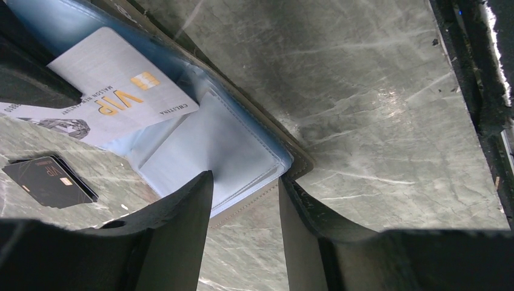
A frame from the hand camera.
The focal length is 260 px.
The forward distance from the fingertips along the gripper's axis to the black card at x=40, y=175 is 4.6 centimetres.
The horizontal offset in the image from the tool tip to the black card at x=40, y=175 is 19.1 centimetres left.
